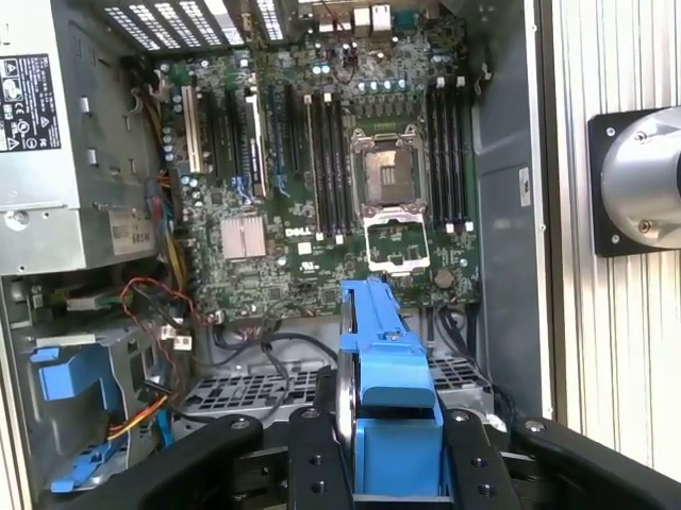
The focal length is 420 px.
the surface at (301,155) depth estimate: 44.8 cm
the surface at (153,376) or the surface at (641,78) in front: The surface at (153,376)
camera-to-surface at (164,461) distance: 9.1 cm
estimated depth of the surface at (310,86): 44.1 cm
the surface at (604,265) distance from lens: 49.3 cm
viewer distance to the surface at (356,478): 10.3 cm
